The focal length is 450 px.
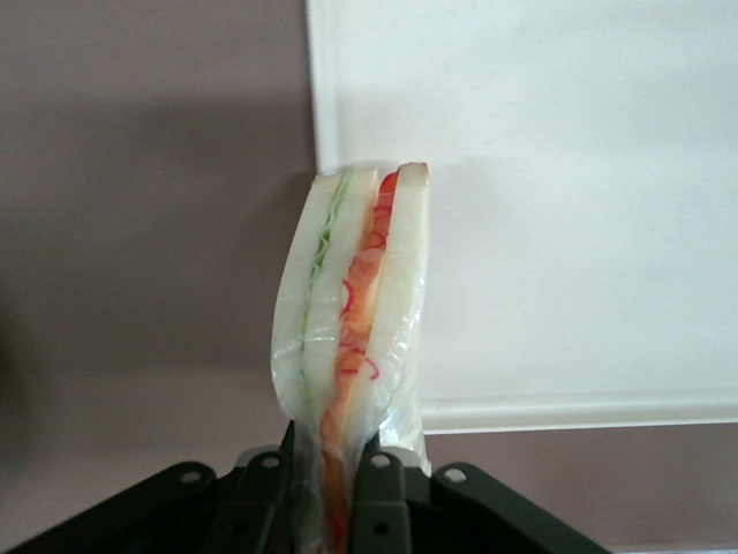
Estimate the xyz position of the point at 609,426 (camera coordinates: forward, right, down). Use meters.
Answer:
(0.303, 0.162, 0.098)

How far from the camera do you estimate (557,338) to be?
0.271 m

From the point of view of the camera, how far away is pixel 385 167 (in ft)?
0.727

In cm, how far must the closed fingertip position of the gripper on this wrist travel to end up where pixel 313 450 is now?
3.9

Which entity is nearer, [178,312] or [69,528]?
[69,528]

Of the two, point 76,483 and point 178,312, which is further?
point 76,483

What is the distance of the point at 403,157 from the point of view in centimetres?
22.0

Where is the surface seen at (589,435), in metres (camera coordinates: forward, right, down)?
(0.307, 0.150, 0.105)

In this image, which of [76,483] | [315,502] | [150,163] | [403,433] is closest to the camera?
[315,502]

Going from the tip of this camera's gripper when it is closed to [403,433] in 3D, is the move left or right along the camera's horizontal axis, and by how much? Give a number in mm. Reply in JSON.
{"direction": "right", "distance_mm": 22}

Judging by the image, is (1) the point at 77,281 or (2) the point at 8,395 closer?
(1) the point at 77,281

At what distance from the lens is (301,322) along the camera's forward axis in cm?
13.9

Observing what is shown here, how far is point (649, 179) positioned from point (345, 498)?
219 mm

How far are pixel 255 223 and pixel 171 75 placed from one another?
77 mm

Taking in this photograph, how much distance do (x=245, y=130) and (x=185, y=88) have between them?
0.103 ft

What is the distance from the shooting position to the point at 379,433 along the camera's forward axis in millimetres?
129

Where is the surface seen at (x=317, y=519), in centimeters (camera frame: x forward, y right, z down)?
(11.7, -1.4, 6.2)

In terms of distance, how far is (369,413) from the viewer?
12.6cm

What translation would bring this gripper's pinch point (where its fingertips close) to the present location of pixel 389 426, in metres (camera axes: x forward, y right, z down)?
(-0.031, 0.017, -0.010)

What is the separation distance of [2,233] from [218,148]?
125 mm

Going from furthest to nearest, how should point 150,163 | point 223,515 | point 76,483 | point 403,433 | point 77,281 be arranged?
point 76,483, point 77,281, point 150,163, point 403,433, point 223,515

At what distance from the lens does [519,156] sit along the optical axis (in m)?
0.223

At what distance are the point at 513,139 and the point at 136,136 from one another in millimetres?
182

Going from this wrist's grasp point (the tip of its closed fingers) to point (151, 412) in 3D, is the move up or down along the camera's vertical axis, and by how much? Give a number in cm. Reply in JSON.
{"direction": "down", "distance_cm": 3.1}

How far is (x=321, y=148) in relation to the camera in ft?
0.714

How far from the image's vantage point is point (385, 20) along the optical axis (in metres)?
0.195

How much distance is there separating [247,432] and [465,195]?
205mm
